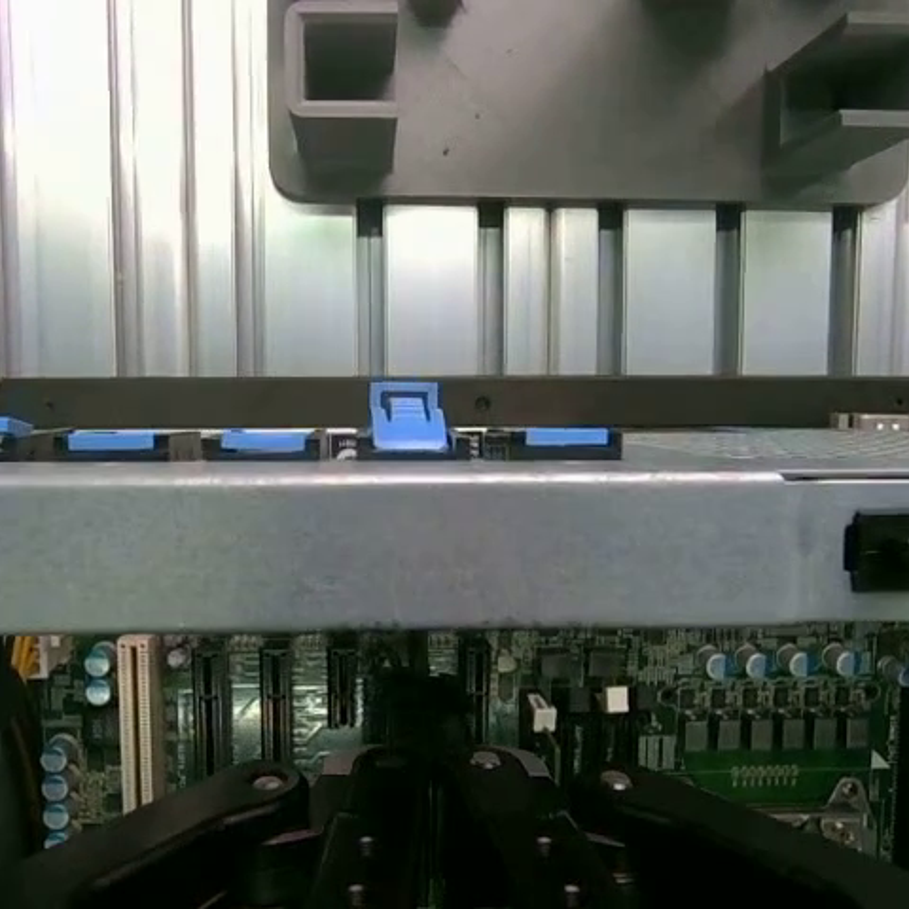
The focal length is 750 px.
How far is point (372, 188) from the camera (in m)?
0.236
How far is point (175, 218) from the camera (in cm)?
23.8
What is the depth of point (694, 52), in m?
0.235
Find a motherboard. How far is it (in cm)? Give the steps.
Position in the image: (775, 718)
Edge pixels: (43, 728), (893, 741)
Size in pixels = √((893 - 43)² + (741 - 728)²) = 850 px
Physical size ≈ 27.1 cm
Distance = focal length · physical size / size in pixels = 750 · 27.1 / 850 = 23.9 cm
